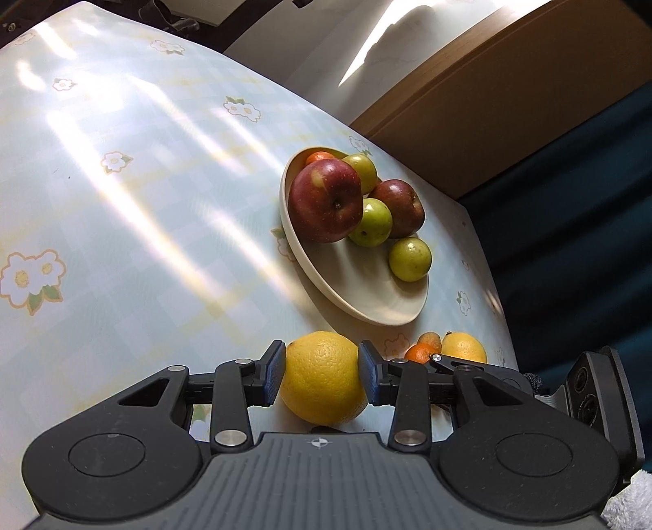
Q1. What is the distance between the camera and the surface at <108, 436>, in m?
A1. 0.051 metres

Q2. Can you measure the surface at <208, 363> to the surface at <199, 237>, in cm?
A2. 8.5 centimetres

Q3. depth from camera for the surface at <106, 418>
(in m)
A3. 0.056 metres

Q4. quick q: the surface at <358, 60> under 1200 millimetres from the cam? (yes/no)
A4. yes

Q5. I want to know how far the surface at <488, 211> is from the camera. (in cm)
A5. 66.8 centimetres

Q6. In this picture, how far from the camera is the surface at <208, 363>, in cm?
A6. 16.6 centimetres

